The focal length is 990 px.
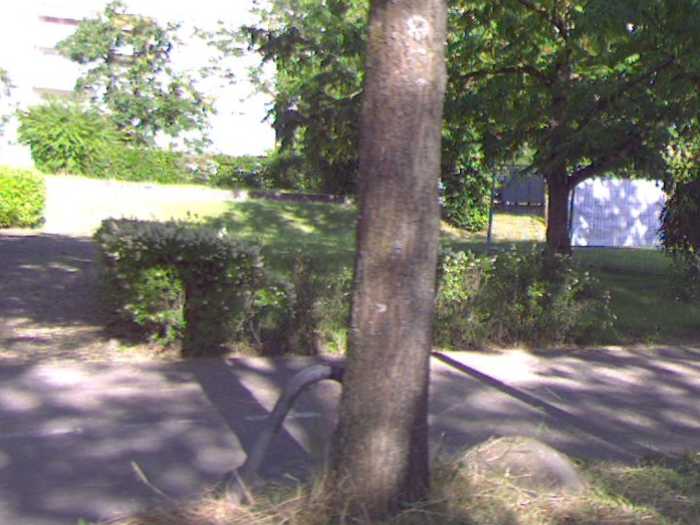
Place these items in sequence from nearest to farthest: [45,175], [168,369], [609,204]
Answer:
[168,369]
[609,204]
[45,175]

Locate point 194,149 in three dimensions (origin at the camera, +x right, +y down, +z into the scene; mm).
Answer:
(-6717, -4952, 46859)

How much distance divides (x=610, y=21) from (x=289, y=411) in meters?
5.17

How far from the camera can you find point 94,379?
7.45 meters

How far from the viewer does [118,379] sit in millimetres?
7555

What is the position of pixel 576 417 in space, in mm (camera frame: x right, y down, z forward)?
(1541, 1010, 6563)

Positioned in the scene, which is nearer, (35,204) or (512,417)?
(512,417)

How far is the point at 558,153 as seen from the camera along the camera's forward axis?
13164mm

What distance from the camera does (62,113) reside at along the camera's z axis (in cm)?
3555

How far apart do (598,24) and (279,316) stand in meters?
4.10

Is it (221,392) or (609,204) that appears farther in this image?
(609,204)

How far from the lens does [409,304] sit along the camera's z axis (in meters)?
3.70

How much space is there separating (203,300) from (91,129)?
2890 cm

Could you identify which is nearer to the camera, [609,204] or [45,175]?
[609,204]

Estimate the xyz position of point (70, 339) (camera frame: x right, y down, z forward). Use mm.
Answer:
(-2250, 615, 8848)

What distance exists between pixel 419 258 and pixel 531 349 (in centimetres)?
575

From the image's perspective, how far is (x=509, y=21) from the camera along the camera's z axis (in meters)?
10.8

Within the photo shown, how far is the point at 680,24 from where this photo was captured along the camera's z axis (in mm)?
10069

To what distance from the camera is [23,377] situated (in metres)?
7.38

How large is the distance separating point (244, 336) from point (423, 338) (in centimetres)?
579

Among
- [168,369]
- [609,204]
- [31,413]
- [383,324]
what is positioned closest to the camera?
[383,324]

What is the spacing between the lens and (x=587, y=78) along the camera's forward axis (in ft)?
48.1

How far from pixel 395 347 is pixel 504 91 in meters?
11.4
